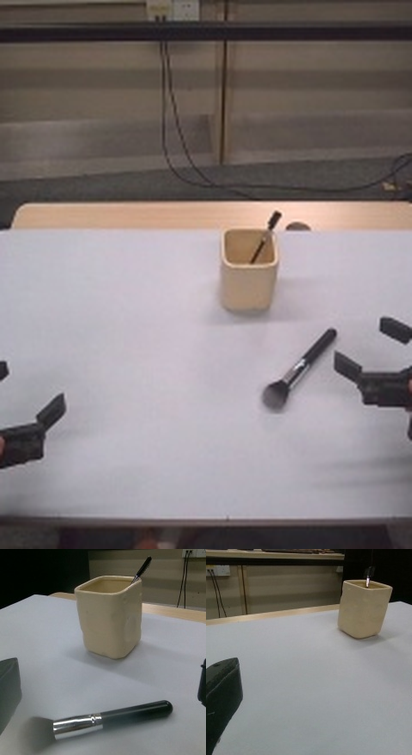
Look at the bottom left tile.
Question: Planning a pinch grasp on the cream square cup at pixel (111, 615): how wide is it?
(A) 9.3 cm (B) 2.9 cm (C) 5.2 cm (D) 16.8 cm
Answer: (A)

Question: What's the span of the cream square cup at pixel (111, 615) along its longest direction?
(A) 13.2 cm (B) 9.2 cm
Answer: (A)

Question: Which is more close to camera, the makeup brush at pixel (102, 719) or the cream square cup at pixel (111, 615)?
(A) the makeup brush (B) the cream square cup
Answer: (A)

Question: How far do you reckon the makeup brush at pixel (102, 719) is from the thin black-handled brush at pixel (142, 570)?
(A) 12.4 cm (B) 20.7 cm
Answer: (B)

